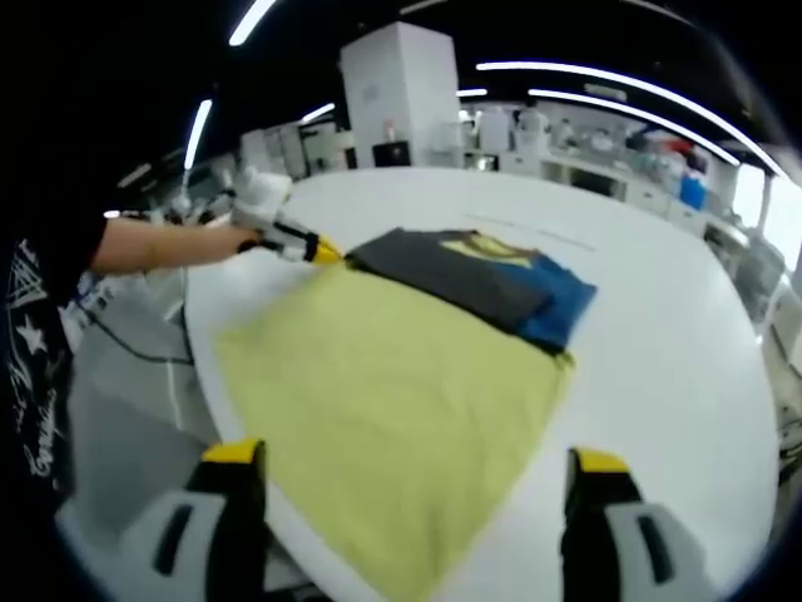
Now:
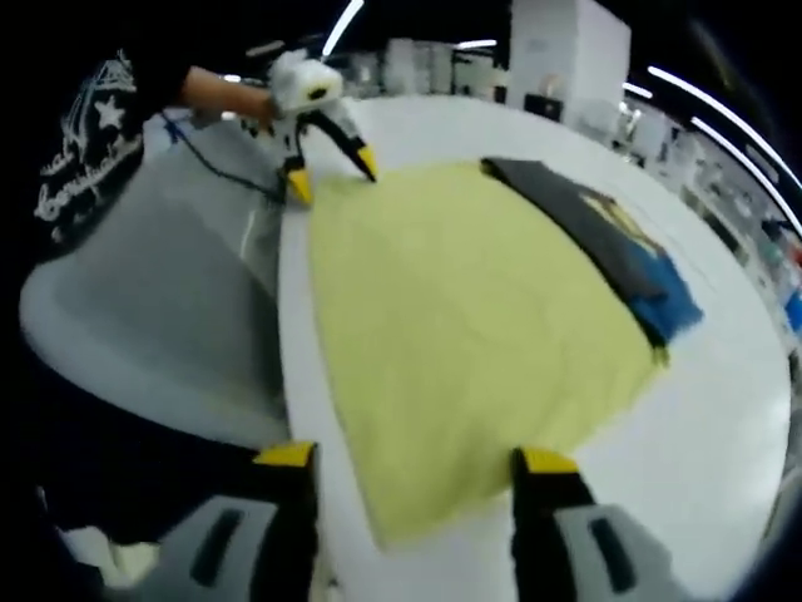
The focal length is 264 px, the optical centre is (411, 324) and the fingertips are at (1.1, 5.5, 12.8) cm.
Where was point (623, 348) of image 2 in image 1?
[524, 374]
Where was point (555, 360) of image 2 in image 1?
[466, 423]
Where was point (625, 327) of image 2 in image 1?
[520, 354]
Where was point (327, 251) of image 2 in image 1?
[250, 409]
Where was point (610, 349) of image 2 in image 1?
[512, 384]
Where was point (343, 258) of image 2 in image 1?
[266, 412]
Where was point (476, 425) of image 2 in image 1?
[426, 500]
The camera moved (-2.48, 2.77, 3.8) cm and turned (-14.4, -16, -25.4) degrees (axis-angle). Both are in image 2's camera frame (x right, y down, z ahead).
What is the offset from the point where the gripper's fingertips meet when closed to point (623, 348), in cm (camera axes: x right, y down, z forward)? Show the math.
Same point in image 1: (524, 374)
Lens distortion: too large to triangulate
Estimated depth ≈ 15.1 cm
Right of the camera ≈ 16.0 cm
Down from the camera ≈ 1.7 cm
Offset = (right, down, depth) - fingertips = (16.0, 1.7, 15.1) - (1.1, 5.5, 12.8) = (14.9, -3.8, 2.3) cm
Would closing now pinch that exact spot? no
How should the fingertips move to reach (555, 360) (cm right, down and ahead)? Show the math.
Same point in image 1: (466, 423)
Lens distortion: too large to triangulate
Estimated depth ≈ 14.9 cm
Right of the camera ≈ 9.2 cm
Down from the camera ≈ 2.3 cm
Offset = (right, down, depth) - fingertips = (9.2, 2.3, 14.9) - (1.1, 5.5, 12.8) = (8.1, -3.2, 2.1) cm
Would closing now pinch that exact spot? no
